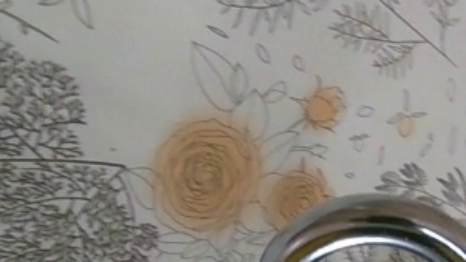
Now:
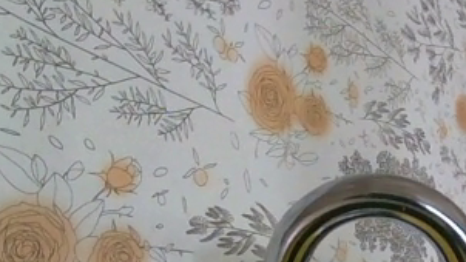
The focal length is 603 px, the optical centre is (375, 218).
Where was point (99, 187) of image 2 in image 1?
[297, 116]
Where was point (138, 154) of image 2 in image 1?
[346, 86]
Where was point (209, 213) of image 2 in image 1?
[403, 170]
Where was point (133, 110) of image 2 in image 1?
[353, 31]
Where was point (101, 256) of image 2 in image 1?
[281, 198]
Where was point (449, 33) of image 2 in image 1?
out of view
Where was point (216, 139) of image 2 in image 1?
[432, 84]
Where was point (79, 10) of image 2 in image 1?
out of view
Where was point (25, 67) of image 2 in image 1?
out of view
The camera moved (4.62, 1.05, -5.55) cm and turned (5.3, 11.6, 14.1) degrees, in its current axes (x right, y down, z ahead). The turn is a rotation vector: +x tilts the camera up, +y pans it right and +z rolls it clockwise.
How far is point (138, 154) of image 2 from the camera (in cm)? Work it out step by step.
In image 1: (346, 86)
Lens distortion: small
Without the rotation = (346, 86) rotated by (-5.3, -11.6, -14.1) degrees = (198, 166)
Parallax in x = 198 - 138 = 60 px
Pixels from centre = 198 - 375 = -177 px
Depth = (focal length * move right - pixels from centre * move ahead) / parallax = (603 * 4.62 - (-177) * (-5.55)) / 60 = (2785.86 - 982.35) / 60 = 1803.51 / 60 = 30.1 cm
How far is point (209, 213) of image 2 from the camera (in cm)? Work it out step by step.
In image 1: (403, 170)
Lens distortion: small
Without the rotation = (403, 170) rotated by (-5.3, -11.6, -14.1) degrees = (276, 235)
Parallax in x = 276 - 209 = 67 px
Pixels from centre = 276 - 375 = -99 px
Depth = (focal length * move right - pixels from centre * move ahead) / parallax = (603 * 4.62 - (-99) * (-5.55)) / 67 = (2785.86 - 549.45) / 67 = 2236.41 / 67 = 33.4 cm
